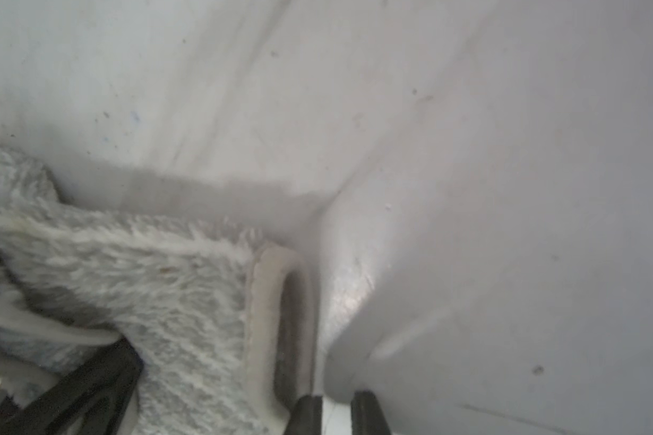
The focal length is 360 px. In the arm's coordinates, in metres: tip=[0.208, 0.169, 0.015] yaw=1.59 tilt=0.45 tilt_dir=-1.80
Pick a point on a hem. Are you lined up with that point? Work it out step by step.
Hem: pixel (278, 375)
Spot straight below the gripper: (345, 403)
Offset right in the image ~ -0.018 m
Offset up in the image ~ 0.007 m
Image right, in the arm's axes = (cos(yaw), sin(yaw)) = (cos(1.59), sin(1.59)) = (-0.019, 1.000)
Image up, in the arm's axes = (-sin(yaw), cos(yaw)) = (-1.000, -0.019)
Move = offset right * image right + offset up * image up = -0.018 * (-0.019, 1.000) + 0.007 * (-1.000, -0.019) = (-0.007, -0.018) m
Target = tip + move = (0.208, 0.169) + (-0.007, -0.018) = (0.201, 0.151) m
Distance to move = sqrt((-0.007)**2 + (-0.018)**2) = 0.019 m
Lined up (within 0.02 m)? 0.019 < 0.02, so yes
